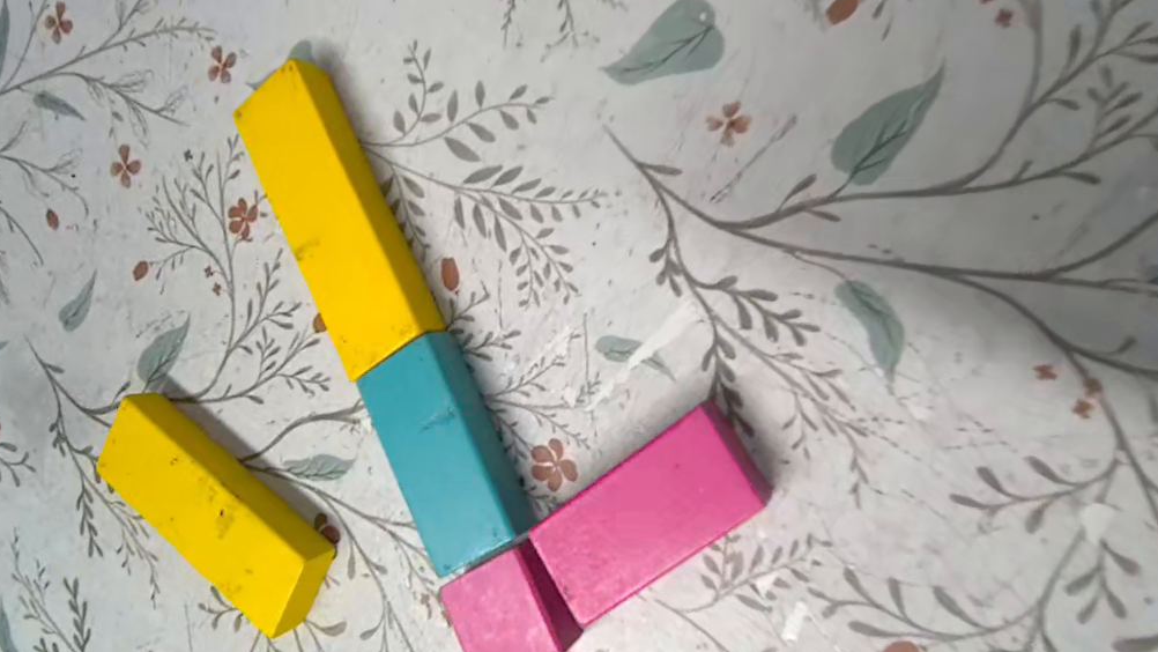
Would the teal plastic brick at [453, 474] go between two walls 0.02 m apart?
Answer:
No
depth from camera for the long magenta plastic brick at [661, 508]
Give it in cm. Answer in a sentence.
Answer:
The long magenta plastic brick at [661, 508] appears at a camera distance of 20.2 cm.
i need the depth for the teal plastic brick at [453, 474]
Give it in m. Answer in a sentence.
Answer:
The teal plastic brick at [453, 474] sits 0.223 m from the camera.
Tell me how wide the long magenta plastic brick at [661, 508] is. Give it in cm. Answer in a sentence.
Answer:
The physical width of the long magenta plastic brick at [661, 508] comes out to 2.8 cm.
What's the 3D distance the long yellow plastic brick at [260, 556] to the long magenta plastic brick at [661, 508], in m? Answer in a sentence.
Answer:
The long yellow plastic brick at [260, 556] and the long magenta plastic brick at [661, 508] are 0.135 m apart.
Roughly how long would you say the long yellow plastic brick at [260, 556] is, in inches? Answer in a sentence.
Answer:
The real-world length of the long yellow plastic brick at [260, 556] comes to approximately 3.7 in.
